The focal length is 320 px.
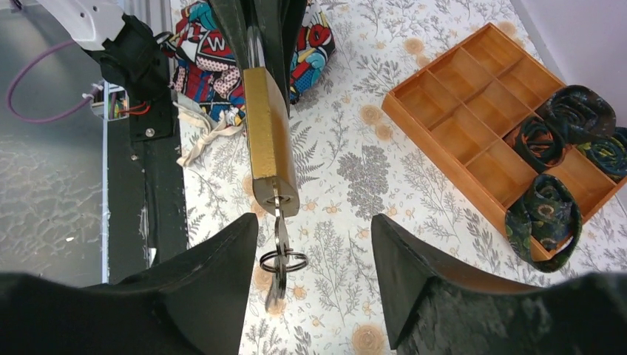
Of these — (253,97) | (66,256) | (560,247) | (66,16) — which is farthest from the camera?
(66,256)

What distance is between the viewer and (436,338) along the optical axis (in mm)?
69

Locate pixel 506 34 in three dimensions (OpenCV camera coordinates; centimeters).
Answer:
(38.4, -29.8, 64.1)

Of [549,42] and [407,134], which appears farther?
[549,42]

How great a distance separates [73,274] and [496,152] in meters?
0.687

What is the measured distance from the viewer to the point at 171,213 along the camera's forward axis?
506 mm

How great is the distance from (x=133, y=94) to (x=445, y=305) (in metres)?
0.604

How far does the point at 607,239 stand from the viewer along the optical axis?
50.7 cm

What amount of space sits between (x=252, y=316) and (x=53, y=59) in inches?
23.69

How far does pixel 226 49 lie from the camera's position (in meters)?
0.517

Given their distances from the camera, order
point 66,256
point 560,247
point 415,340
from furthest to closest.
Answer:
point 66,256, point 560,247, point 415,340

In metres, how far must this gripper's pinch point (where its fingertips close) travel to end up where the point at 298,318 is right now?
0.359

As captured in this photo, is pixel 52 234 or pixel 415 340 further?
pixel 52 234

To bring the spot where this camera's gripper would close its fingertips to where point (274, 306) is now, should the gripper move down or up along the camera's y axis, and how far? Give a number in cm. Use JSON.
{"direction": "down", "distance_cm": 16.4}

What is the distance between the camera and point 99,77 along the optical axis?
586 millimetres

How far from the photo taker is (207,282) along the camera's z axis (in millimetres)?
82

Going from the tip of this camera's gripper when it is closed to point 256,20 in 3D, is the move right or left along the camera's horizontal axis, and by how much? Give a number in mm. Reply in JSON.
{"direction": "left", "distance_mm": 25}

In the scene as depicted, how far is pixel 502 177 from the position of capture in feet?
1.747

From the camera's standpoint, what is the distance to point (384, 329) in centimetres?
45.7

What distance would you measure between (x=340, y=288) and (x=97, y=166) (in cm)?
44.4

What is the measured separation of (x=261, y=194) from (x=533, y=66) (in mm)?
645

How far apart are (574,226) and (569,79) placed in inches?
12.83

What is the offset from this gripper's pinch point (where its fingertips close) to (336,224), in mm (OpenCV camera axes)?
(33, 50, 357)

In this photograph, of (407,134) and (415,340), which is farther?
(407,134)

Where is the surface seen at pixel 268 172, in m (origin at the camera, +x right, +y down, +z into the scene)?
(-0.016, -0.003, 0.107)

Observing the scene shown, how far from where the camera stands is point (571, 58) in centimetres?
59.3

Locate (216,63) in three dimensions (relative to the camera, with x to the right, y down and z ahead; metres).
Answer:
(-0.162, -0.190, 0.513)
